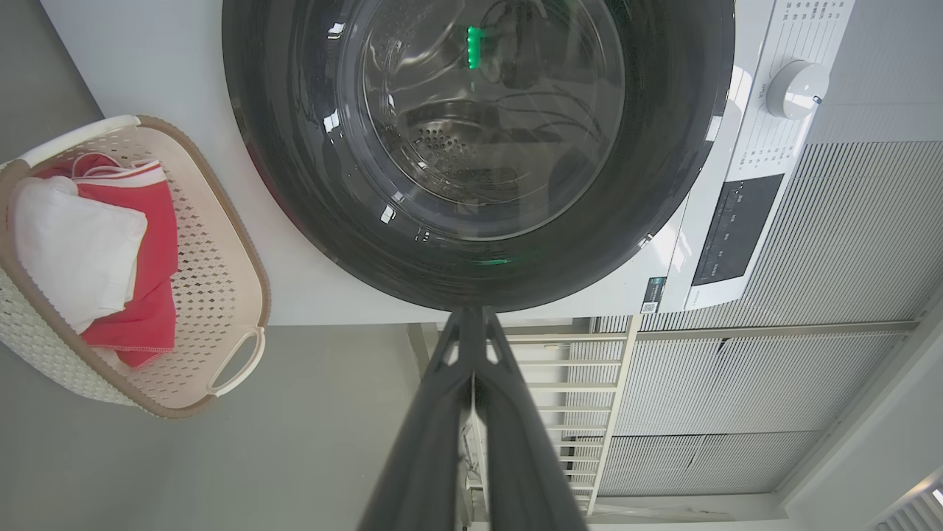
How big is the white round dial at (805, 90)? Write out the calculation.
Physical size ≈ 5.6 cm
Edge pixels: (771, 82), (824, 96)
Size in the image = √((824 − 771)² + (96 − 82)²) = 55 px
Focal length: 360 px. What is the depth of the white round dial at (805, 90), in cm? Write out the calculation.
Depth = focal length × physical size ÷ size in the image = 360 × 5.6 ÷ 55 = 36.7 cm
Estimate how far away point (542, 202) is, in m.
0.458
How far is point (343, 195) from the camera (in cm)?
42.9
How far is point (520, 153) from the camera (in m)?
0.446
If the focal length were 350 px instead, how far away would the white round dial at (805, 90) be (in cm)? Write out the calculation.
Depth = focal length × physical size ÷ size in the image = 350 × 5.6 ÷ 55 = 35.6 cm
